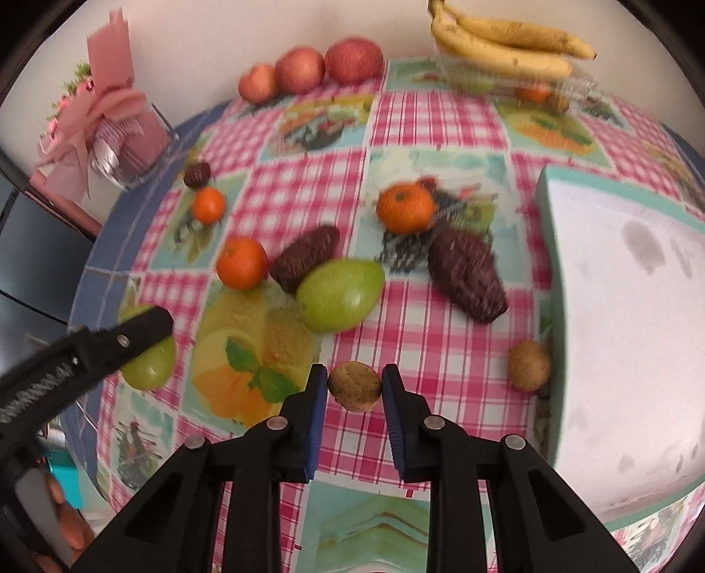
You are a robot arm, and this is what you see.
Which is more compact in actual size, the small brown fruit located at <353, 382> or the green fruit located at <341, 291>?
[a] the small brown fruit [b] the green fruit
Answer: [a] the small brown fruit
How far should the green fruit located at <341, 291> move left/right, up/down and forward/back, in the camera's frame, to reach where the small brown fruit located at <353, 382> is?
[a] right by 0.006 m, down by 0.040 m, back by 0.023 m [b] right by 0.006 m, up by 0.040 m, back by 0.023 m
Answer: [a] right by 0.006 m, down by 0.040 m, back by 0.023 m
